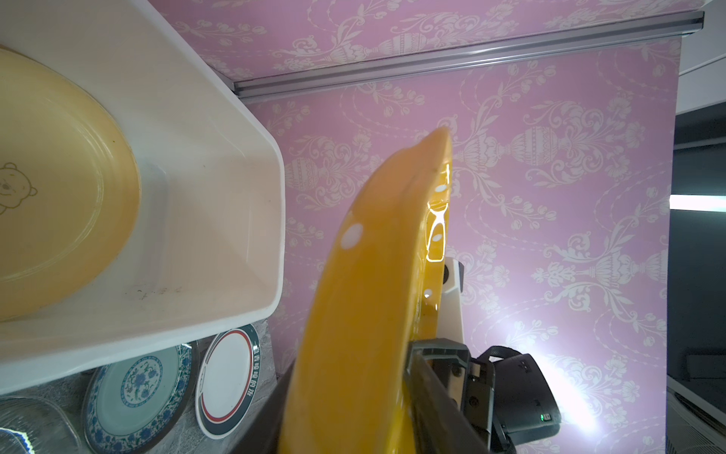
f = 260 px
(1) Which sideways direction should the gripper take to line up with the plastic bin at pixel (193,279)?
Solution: left
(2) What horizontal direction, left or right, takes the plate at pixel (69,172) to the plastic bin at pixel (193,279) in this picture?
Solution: right
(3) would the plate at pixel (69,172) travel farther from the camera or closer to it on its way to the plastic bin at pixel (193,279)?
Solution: farther
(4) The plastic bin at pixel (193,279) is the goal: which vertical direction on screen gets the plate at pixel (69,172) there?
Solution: down
